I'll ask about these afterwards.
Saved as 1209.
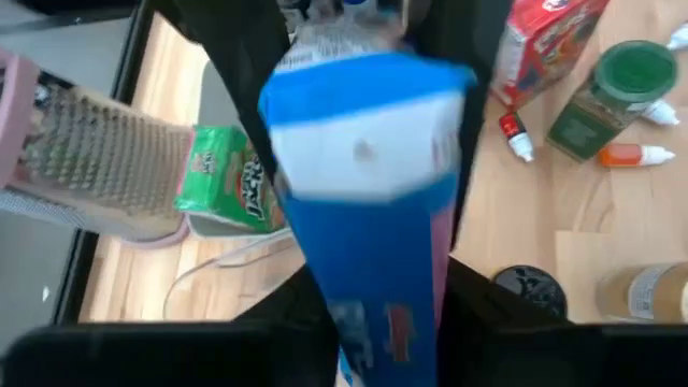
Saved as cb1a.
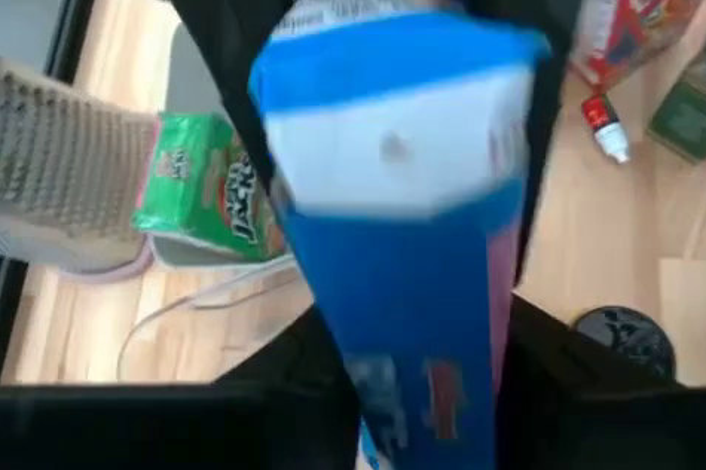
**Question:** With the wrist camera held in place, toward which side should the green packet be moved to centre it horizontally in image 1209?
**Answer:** right

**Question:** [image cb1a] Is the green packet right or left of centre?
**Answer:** left

